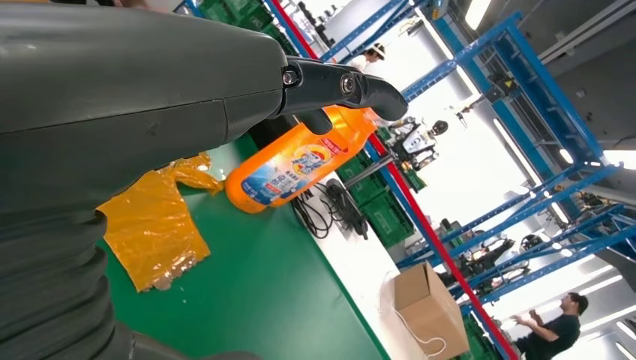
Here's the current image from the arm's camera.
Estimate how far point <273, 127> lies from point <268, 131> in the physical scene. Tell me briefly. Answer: About 17 millimetres, straight-line.
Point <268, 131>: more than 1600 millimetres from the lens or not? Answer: No.
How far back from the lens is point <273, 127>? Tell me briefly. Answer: 790 millimetres from the camera.
